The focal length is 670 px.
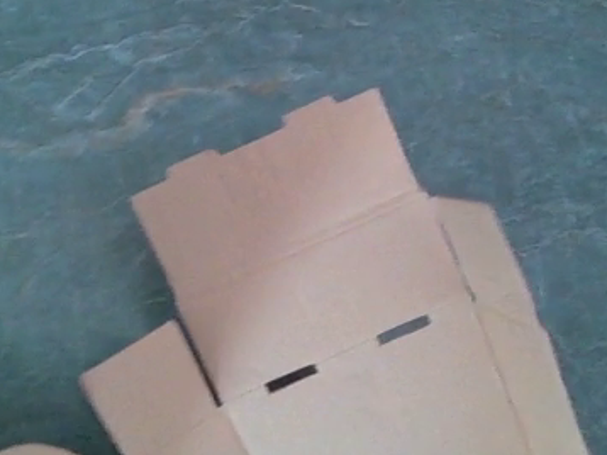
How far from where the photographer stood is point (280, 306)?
0.790ft

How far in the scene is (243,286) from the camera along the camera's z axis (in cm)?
24.0

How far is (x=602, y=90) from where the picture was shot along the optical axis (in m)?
0.404

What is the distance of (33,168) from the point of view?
27.3cm

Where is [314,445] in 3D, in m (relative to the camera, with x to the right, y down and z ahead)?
(0.004, 0.082, 0.251)

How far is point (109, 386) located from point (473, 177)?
21.8 cm

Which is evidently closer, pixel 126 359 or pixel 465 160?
pixel 126 359

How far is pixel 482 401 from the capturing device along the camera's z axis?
0.811ft

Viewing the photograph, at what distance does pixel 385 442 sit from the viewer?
25.1 centimetres

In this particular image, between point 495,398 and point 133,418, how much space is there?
13.2 centimetres

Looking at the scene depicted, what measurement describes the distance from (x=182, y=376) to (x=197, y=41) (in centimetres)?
15.7

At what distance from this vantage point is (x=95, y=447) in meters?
0.263

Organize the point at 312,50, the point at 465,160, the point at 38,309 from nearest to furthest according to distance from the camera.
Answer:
the point at 38,309 → the point at 312,50 → the point at 465,160

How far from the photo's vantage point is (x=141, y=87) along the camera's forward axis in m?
0.297

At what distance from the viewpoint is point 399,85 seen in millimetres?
349

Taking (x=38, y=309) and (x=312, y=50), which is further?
(x=312, y=50)

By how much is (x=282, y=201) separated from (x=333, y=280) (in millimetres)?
34

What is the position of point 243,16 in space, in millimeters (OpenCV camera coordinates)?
(-29, -102, 322)

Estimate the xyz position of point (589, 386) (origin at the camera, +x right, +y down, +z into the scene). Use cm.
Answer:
(15.5, 8.6, 35.9)

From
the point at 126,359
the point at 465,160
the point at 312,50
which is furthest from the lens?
the point at 465,160

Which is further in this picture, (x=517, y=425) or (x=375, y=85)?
(x=375, y=85)

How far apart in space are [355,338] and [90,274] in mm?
113

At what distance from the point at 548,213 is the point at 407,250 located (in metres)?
0.167
